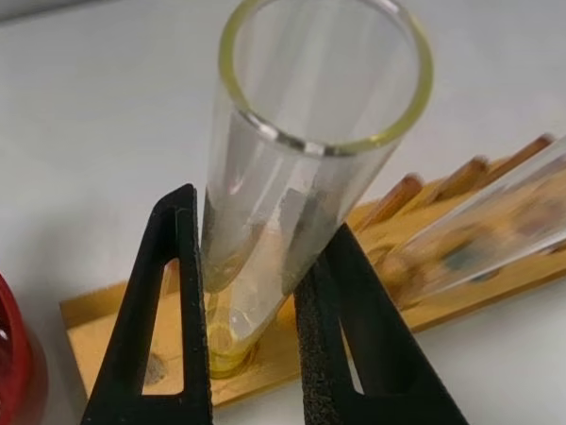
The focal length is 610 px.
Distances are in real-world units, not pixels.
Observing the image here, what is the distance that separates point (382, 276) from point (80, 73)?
0.191 meters

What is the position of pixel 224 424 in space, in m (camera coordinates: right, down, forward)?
(-0.025, 0.089, 0.252)

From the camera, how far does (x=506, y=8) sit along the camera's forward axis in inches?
14.83

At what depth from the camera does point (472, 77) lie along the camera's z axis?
351mm

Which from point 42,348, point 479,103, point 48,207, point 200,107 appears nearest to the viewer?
point 42,348

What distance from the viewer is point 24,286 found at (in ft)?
0.832

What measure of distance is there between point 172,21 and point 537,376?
0.250m

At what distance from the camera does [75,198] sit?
274 millimetres

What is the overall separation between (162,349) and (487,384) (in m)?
0.179

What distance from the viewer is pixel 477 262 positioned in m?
0.208

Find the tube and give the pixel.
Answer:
[297,157]

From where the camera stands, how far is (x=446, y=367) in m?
0.284

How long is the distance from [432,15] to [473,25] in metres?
0.024

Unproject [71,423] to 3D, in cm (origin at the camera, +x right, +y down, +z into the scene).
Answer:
(-8.7, 8.7, 23.7)

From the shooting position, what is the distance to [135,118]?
0.297 metres

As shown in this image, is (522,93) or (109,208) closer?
(109,208)

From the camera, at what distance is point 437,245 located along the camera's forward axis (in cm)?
20.6

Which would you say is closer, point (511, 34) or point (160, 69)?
point (160, 69)
